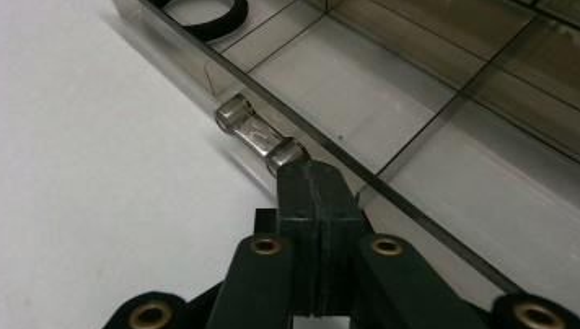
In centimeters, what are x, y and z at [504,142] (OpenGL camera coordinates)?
(7.7, 0.8, -13.0)

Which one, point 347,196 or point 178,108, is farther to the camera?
point 178,108

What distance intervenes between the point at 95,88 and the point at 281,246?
12.5 centimetres

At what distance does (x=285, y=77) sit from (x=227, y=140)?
0.038 m

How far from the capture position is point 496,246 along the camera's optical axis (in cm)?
11.1

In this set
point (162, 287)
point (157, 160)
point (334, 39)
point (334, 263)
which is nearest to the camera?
point (334, 263)

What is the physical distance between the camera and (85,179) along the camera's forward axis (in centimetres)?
12.5

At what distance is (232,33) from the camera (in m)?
0.162

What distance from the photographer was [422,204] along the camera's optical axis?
11.9 centimetres

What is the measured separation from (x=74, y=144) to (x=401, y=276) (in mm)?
129

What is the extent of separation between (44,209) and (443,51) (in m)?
0.162

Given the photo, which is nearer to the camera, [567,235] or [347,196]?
[347,196]

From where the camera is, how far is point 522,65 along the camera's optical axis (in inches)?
4.98

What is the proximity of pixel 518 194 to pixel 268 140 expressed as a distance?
0.283 feet

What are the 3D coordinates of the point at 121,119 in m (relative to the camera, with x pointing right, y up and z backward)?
(-0.068, 0.018, -0.139)

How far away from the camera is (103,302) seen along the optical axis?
0.341 feet

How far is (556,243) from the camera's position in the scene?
11.2cm

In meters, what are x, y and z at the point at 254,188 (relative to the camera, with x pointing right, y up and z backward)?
(-0.012, -0.008, -0.122)

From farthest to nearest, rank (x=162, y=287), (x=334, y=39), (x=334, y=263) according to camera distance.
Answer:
(x=334, y=39), (x=162, y=287), (x=334, y=263)

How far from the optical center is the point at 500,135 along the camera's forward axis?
132mm

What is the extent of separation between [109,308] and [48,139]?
7.4 centimetres

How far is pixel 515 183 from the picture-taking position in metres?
0.122

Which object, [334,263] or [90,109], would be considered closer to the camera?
[334,263]
